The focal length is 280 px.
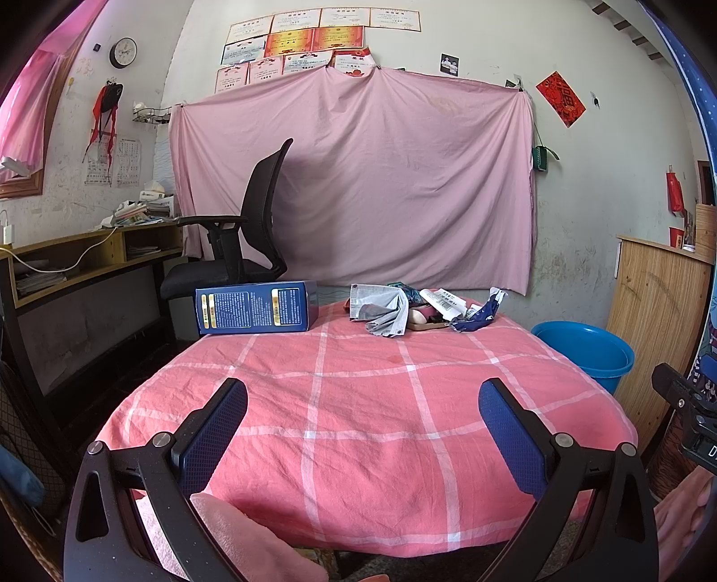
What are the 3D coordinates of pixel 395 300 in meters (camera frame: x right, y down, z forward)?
(0.057, -0.003, 0.431)

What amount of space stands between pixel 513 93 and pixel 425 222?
0.969 m

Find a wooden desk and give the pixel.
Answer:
(90,255)

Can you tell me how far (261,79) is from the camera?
104.0cm

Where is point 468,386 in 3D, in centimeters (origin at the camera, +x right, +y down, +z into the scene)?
(11.4, 8.8, 26.6)

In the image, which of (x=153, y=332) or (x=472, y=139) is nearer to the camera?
(x=472, y=139)

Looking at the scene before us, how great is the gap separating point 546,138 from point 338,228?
1.337m

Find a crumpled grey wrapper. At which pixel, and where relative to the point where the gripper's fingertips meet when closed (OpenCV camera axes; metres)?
[381,309], offset (0.034, -0.024, 0.292)

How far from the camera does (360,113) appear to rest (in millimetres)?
1103

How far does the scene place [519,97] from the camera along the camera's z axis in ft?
3.299

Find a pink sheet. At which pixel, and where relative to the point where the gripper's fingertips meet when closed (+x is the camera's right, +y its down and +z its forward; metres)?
(359, 179), offset (-0.002, -0.609, 1.070)

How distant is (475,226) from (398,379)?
116.6 cm

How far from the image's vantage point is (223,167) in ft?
3.757

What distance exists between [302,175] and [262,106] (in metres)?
0.463

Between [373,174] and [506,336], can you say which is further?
[373,174]

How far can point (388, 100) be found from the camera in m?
1.077

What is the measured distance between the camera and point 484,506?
140 mm

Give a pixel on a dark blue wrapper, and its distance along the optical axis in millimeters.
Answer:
(481,315), 436 millimeters

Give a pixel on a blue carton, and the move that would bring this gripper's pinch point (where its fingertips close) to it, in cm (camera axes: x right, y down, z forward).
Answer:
[256,309], offset (-15.9, -2.4, 27.4)

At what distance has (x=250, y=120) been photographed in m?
1.084

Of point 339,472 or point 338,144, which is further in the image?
point 338,144

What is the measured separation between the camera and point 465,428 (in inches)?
8.30

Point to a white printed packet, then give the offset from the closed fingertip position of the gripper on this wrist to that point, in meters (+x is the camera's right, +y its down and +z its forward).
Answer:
(444, 302), offset (0.142, -0.034, 0.316)
